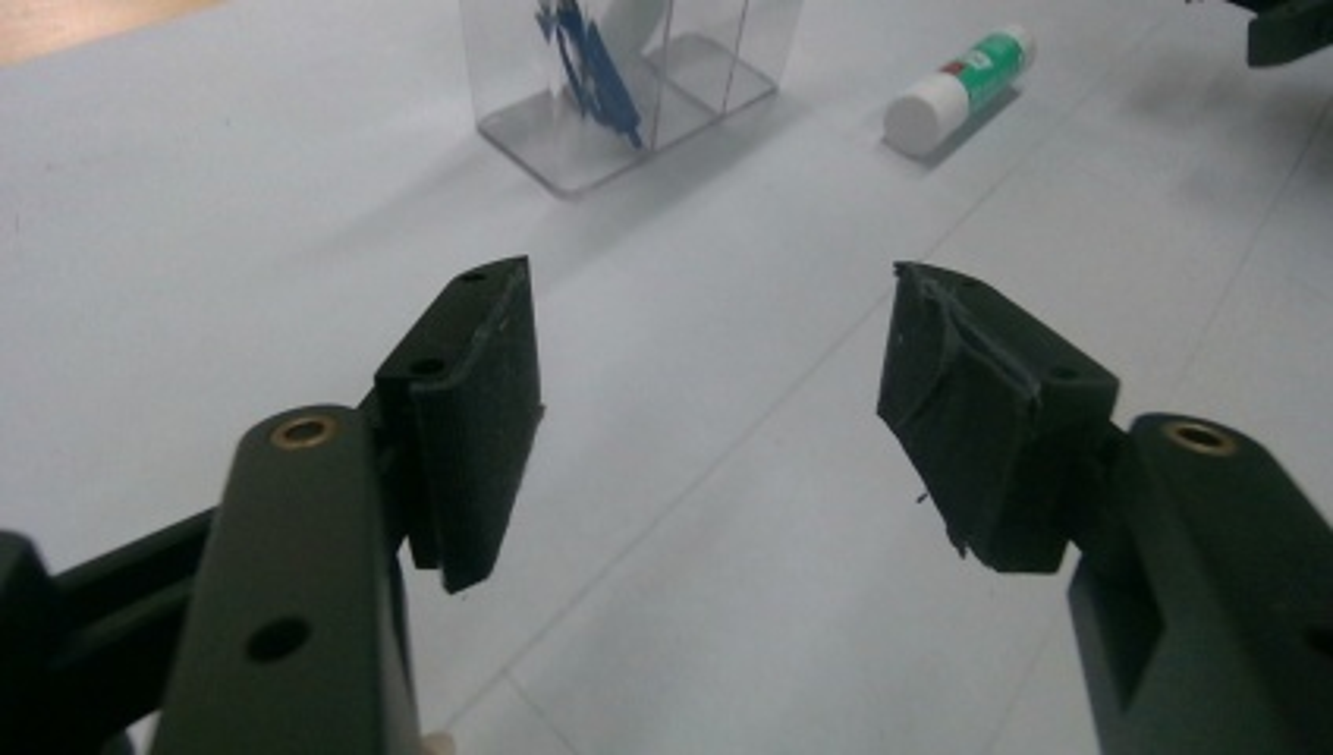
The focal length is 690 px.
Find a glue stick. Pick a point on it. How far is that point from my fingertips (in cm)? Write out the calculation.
Where the fingertips would meet: at (696, 348), depth ≈ 10.8 cm
Glue stick: at (947, 99), depth ≈ 27.0 cm
Forward = object depth − fingertip depth = 27.0 − 10.8 = 16.2 cm
Right of the fingertips ≈ 10.7 cm
Down from the fingertips ≈ -10.6 cm
Distance = √(forward² + right² + down²) = √(16.2² + 10.7² + (-10.6)²) = 22.1 cm
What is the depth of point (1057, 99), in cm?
32.6
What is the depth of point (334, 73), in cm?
27.6
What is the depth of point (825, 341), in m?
0.22
